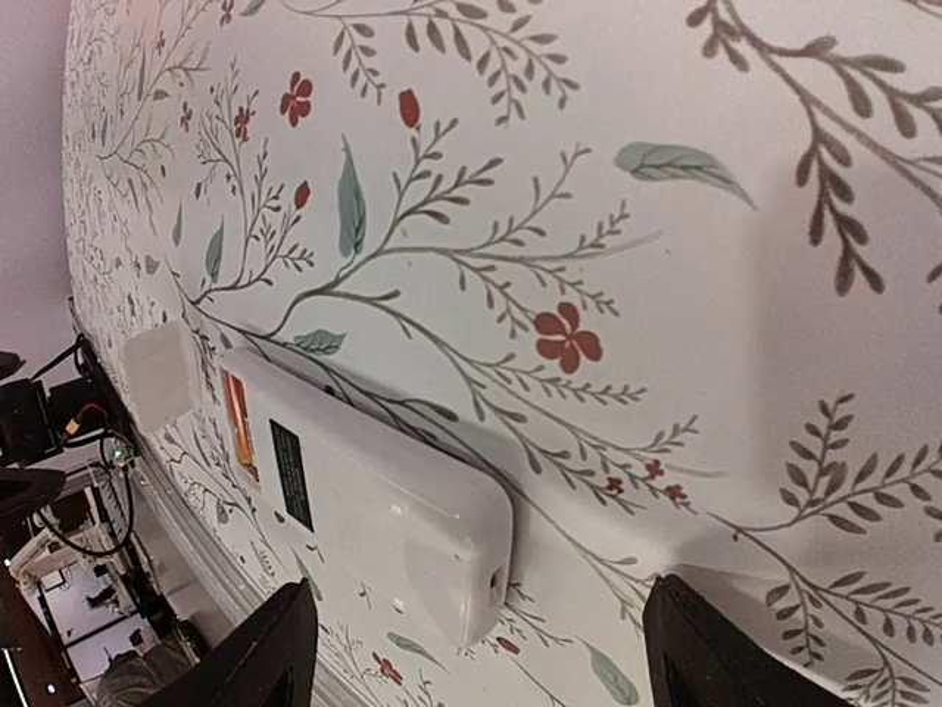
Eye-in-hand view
Relative to the jaws, the side-to-side position of the dark label is 58 millimeters left.
Only counting the approach direction, the dark label is forward of the fingertip plane by 56 millimeters.
